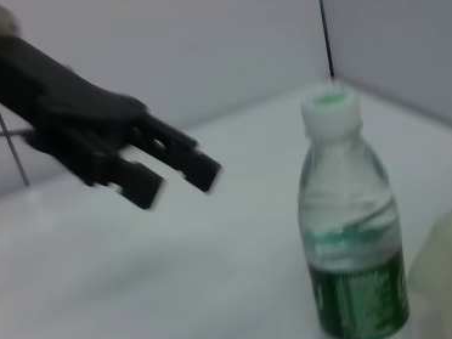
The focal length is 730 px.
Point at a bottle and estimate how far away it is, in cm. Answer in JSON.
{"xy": [348, 212], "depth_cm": 42.0}
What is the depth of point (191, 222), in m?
0.69
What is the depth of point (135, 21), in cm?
82.8
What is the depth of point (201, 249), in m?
0.65
